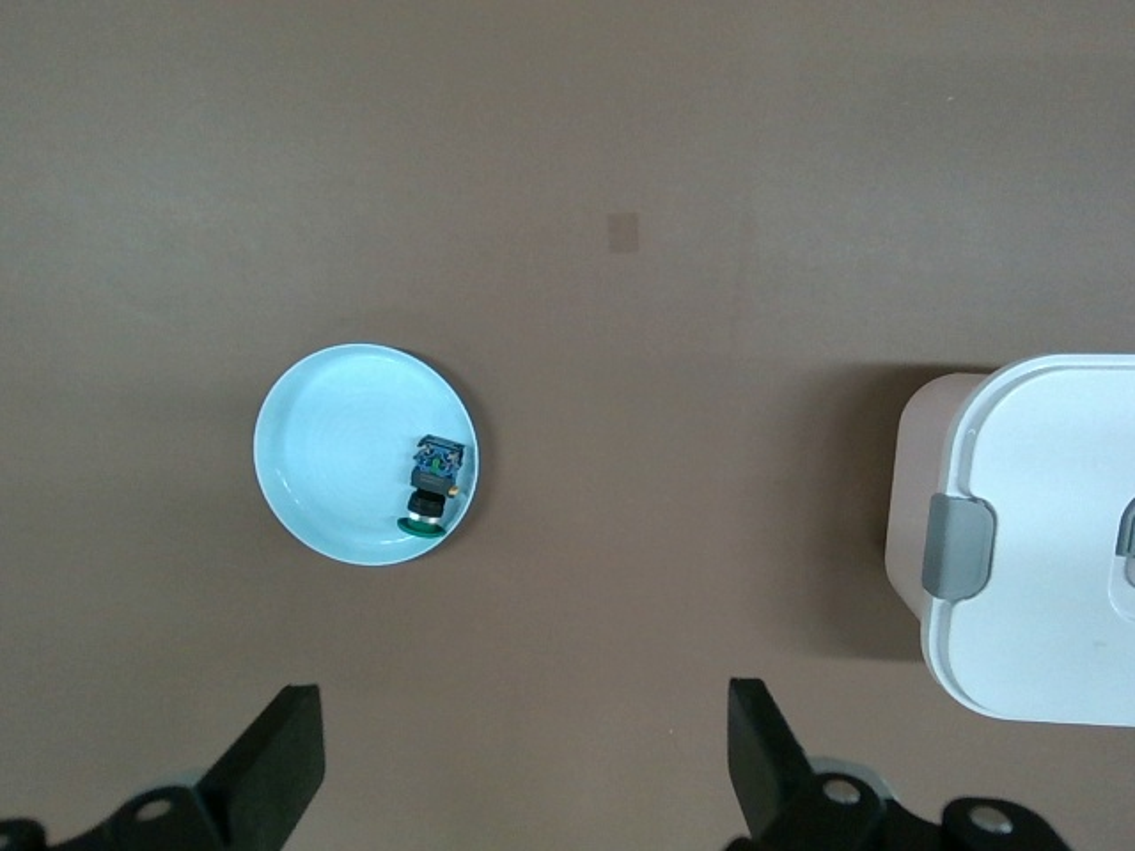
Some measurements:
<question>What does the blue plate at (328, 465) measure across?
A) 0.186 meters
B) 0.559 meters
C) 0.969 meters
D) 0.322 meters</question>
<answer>A)</answer>
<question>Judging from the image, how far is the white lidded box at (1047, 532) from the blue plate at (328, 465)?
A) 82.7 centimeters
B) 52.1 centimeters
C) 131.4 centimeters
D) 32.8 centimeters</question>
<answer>B)</answer>
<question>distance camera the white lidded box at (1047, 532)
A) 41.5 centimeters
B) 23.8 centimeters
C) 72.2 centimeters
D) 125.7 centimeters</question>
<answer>A)</answer>
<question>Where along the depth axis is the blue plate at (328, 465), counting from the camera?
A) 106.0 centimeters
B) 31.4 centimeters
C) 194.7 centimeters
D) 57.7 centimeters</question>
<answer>D)</answer>
